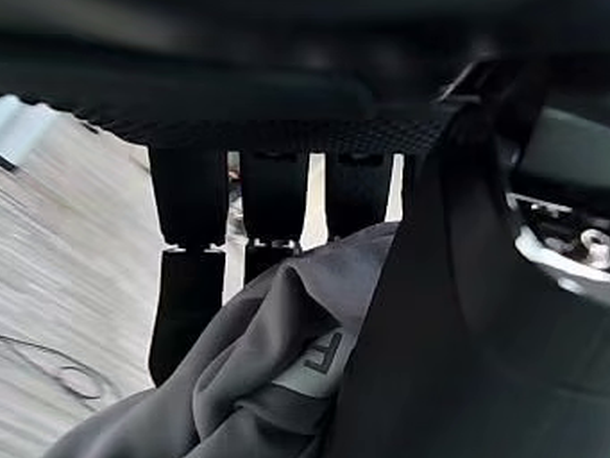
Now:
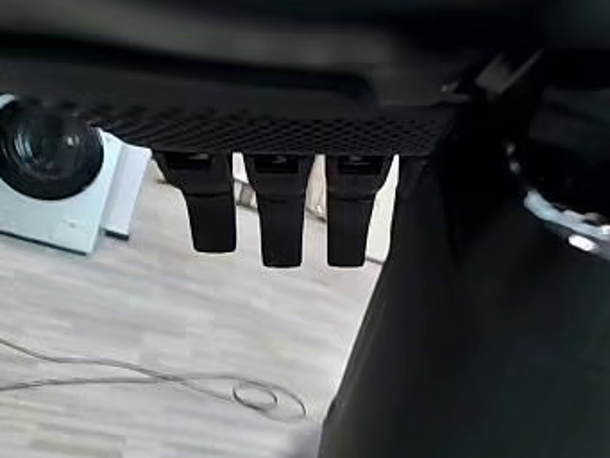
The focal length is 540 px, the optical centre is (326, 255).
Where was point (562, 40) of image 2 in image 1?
on the gripper
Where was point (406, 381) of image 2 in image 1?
on the gripper
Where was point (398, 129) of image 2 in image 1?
on the gripper
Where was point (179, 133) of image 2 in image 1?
on the gripper
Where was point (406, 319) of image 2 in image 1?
on the gripper
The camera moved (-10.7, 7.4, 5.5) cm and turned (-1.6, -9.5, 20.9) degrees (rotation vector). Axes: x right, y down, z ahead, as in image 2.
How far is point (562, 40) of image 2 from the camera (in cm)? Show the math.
Match in image 1: it moves with the camera, so can't triangulate
Estimated depth ~ 5.7 cm
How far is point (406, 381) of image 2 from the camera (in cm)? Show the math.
Match in image 1: it moves with the camera, so can't triangulate
Estimated depth ~ 7.8 cm
